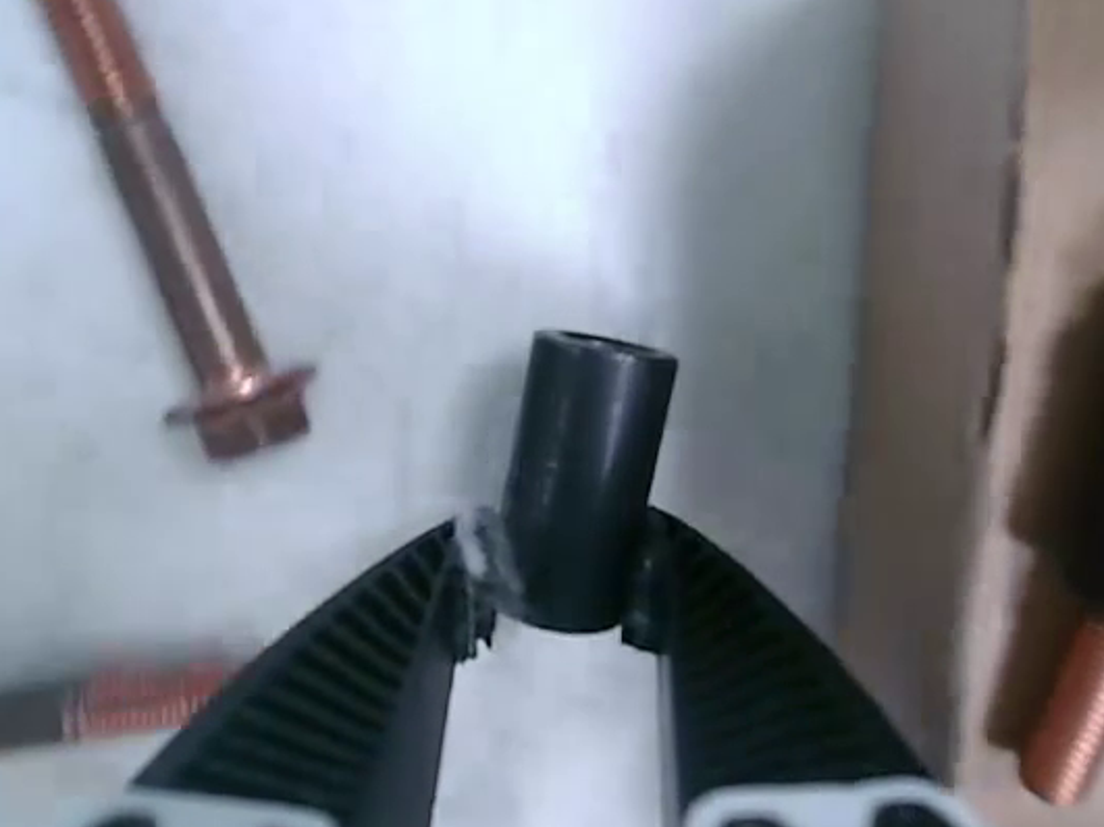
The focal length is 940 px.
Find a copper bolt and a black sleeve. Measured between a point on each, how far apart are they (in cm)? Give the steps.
Copper bolt: at (163, 190), depth ≈ 12.2 cm
Black sleeve: at (587, 464), depth ≈ 11.4 cm
Gap across the image ≈ 6.5 cm
Depth gap = 12.2 − 11.4 = 0.8 cm
Distance = √(gap across the image² + depth gap²) = √(6.5² + 0.8²) = 6.5 cm
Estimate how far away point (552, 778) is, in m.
0.147
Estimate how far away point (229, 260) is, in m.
0.132
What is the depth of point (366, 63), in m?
0.127
